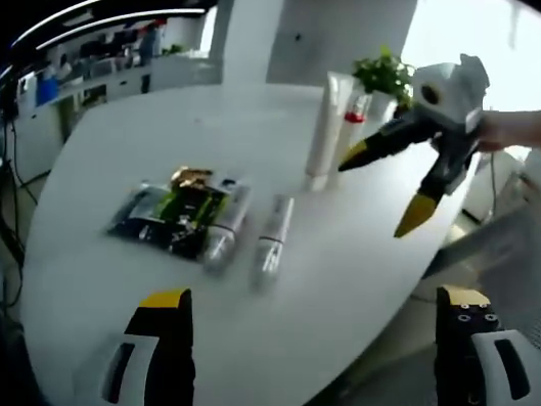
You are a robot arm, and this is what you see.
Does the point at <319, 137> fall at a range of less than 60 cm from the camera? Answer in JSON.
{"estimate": true}
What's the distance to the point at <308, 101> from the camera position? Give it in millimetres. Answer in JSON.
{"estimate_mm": 871}
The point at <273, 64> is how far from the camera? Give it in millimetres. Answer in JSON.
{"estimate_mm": 2849}
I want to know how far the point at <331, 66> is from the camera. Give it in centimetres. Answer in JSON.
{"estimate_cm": 236.0}
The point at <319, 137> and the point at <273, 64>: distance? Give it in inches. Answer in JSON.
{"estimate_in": 128.4}
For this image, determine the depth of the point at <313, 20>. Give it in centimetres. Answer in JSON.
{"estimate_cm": 216.0}
